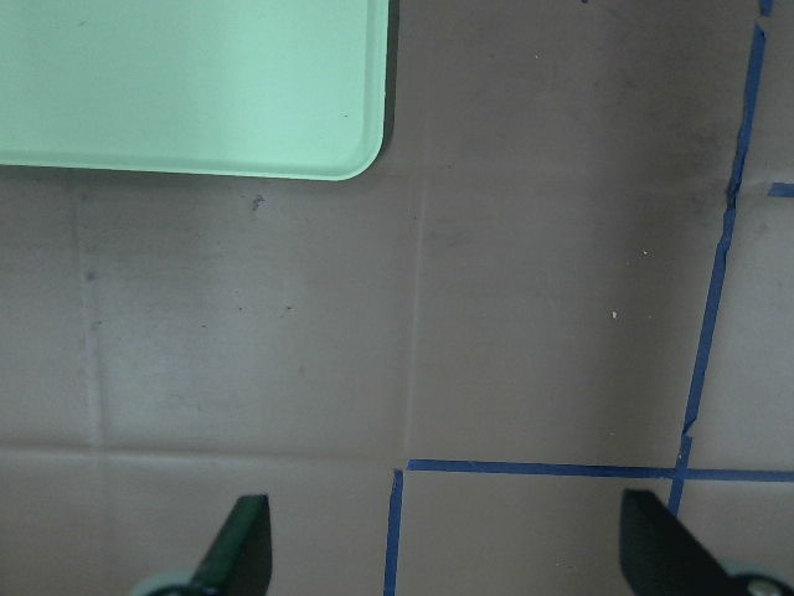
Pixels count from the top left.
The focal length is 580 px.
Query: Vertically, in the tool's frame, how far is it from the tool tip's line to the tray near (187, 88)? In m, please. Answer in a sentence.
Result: I'd say 0.18 m up.
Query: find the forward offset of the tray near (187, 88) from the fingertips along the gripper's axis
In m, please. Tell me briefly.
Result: About 0.26 m.
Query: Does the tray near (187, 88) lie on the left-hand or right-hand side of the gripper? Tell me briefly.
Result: Left, that's it.
